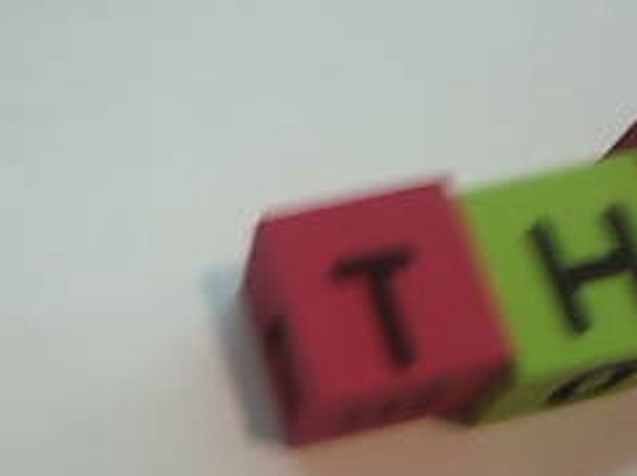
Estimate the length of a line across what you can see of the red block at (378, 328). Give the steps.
True span ≈ 5.7 cm
Endpoints: (349, 199), (399, 418)
Span in the image = √((399 - 349)² + (418 - 199)²) = 225 px
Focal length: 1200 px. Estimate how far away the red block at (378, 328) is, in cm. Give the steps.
Depth = focal length · true span / span in the image = 1200 · 5.7 / 225 = 30.4 cm
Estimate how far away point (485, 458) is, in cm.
32.9
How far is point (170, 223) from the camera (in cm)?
34.6
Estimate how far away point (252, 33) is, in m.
0.368
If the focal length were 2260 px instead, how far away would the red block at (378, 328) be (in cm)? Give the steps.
Depth = focal length · true span / span in the image = 2260 · 5.7 / 225 = 57.3 cm
